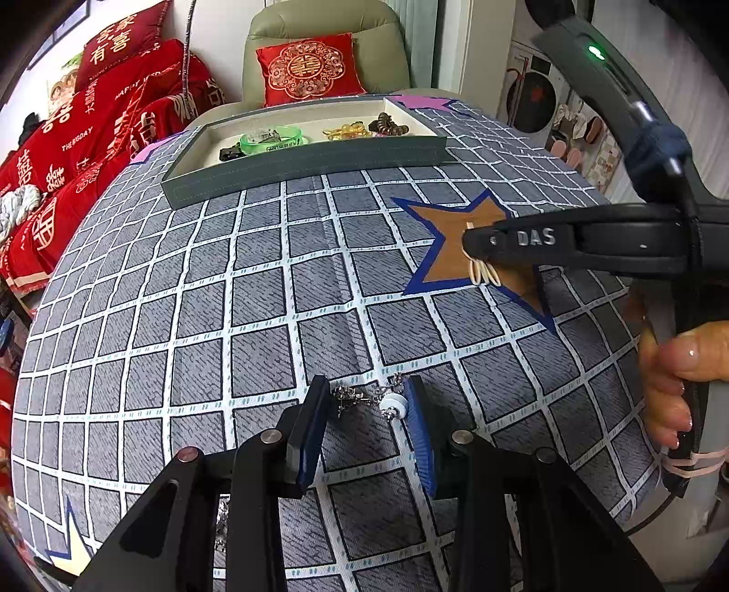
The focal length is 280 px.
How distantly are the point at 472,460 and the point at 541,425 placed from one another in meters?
0.082

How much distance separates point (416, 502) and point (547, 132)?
7.996ft

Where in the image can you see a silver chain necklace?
(369, 396)

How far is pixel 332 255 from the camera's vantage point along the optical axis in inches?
7.10

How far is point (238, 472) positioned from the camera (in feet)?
0.185

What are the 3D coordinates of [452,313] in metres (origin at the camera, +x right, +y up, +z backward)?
(0.049, -0.001, -0.157)

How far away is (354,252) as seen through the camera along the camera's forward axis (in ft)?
0.597

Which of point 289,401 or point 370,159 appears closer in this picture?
point 289,401

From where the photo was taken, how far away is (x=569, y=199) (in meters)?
0.261

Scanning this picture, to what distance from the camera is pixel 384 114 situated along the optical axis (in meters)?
0.297

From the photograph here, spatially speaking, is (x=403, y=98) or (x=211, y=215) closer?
(x=211, y=215)

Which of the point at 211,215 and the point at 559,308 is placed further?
the point at 211,215

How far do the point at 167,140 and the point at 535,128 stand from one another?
216.1 cm

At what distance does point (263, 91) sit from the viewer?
0.857m

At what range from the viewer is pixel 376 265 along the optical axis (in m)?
0.176

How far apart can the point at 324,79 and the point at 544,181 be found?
3.260 ft

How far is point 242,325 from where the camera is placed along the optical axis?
150 mm

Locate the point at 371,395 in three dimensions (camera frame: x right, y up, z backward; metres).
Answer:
(0.002, -0.039, -0.129)
